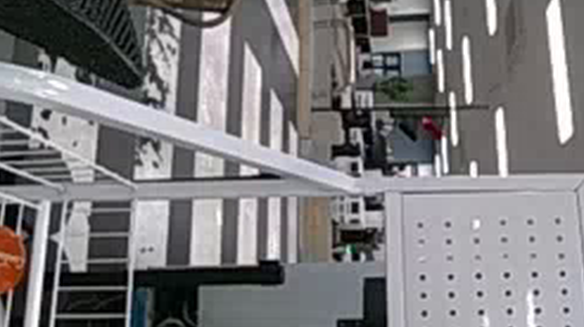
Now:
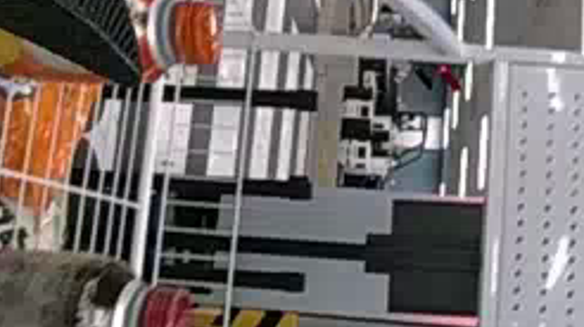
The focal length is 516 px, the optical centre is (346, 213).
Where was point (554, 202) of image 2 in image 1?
out of view
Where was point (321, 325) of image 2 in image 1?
out of view
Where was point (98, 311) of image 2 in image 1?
out of view
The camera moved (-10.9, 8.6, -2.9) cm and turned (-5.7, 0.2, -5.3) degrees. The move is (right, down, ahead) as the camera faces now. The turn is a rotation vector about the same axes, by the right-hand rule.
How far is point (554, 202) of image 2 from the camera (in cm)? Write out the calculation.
In image 1: out of view, so can't triangulate
Estimated depth: about 49.0 cm
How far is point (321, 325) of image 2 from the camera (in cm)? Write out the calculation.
In image 1: out of view, so can't triangulate
Estimated depth: about 216.7 cm
